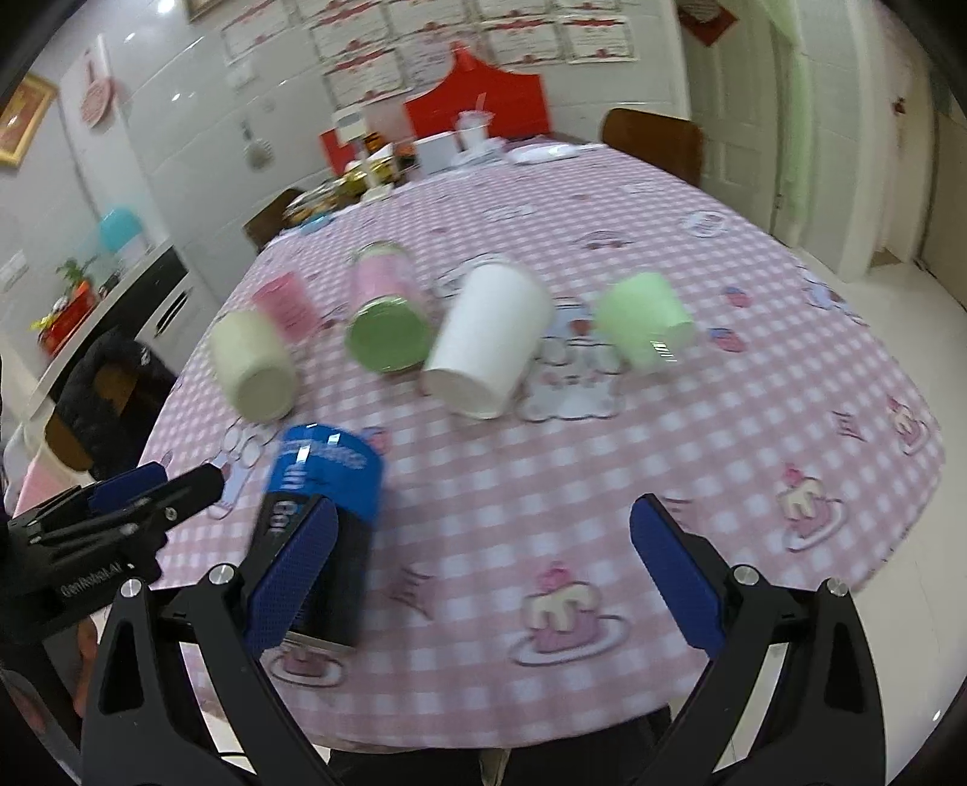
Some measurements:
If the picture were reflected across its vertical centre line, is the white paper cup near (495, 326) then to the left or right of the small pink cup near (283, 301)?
left
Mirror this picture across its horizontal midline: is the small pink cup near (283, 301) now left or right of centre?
left
